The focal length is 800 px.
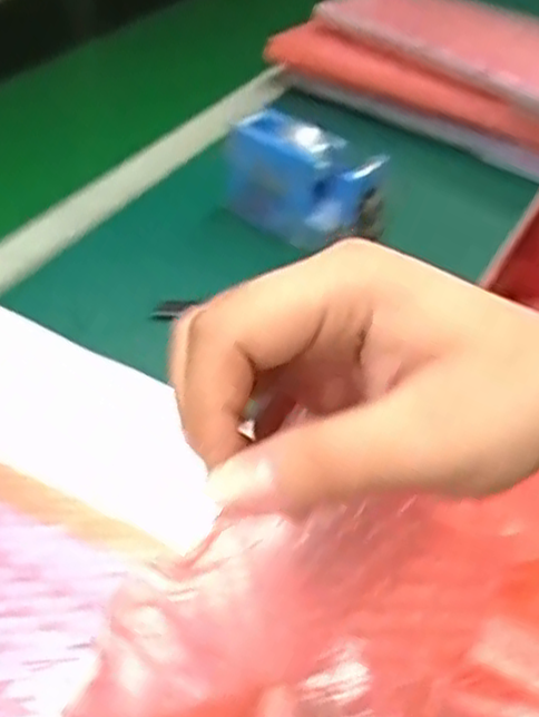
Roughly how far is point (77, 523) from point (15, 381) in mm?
173

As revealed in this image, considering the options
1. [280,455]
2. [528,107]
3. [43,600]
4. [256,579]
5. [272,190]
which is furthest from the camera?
[528,107]

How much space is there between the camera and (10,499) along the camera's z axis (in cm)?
43.6

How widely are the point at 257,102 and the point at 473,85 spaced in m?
0.280

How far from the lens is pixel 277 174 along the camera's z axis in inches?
25.27

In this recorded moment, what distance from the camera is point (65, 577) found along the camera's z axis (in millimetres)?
399

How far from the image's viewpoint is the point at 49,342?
56.4cm

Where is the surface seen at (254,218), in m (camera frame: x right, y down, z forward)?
(-0.012, -0.116, 0.679)

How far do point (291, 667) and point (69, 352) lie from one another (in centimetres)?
35.6

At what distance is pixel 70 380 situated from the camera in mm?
556

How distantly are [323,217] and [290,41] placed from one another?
13.01 inches

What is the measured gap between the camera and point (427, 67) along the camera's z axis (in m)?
0.806

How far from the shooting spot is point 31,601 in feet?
1.279

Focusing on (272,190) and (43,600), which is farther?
(272,190)

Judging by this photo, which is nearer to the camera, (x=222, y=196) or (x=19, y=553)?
(x=19, y=553)

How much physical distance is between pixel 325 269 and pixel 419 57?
0.663 m

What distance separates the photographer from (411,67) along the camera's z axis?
811 mm

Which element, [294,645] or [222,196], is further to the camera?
[222,196]

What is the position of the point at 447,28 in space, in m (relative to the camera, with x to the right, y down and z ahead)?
(0.177, -0.327, 0.825)

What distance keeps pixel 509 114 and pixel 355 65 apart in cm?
17.5

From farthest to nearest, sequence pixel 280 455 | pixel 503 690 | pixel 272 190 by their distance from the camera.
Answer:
pixel 503 690
pixel 272 190
pixel 280 455

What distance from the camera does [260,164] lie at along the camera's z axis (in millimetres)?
650

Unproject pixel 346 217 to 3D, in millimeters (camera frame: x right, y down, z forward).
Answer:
(59, -107, 623)
